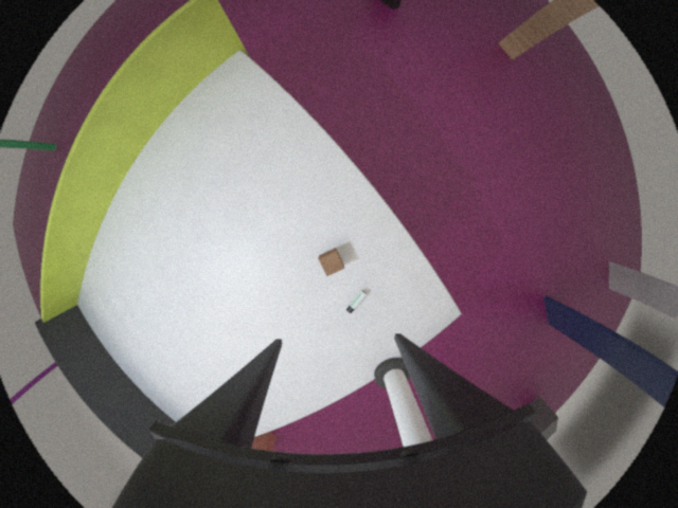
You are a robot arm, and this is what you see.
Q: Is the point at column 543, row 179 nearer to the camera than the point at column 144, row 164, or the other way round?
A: point at column 144, row 164
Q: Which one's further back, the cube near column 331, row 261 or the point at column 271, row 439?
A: point at column 271, row 439
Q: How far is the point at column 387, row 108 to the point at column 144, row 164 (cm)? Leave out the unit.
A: 103.7
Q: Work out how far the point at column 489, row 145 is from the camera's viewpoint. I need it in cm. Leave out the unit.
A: 97.6
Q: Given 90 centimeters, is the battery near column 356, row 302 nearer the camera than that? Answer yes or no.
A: yes
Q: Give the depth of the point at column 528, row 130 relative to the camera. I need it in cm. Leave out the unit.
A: 95.1
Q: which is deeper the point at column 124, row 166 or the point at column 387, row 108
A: point at column 387, row 108
